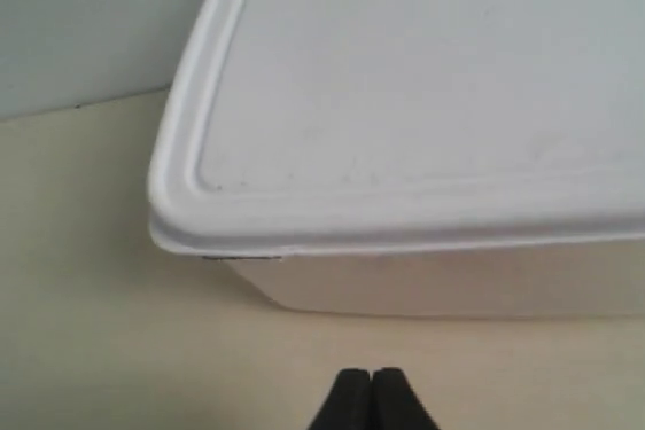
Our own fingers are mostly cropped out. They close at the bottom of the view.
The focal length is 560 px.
[request] Still short of the container seen at 459,138 after the jaws advance 0.6 in straight ahead? Return a boolean.
[reply] true
[request] Based on the wrist camera, what up or down move of the end effector aligns it with the container seen at 459,138?
[reply] Shift 2.1 in up to line up.
[request] left shift needed to align gripper with the container seen at 459,138? Return a boolean.
[reply] false
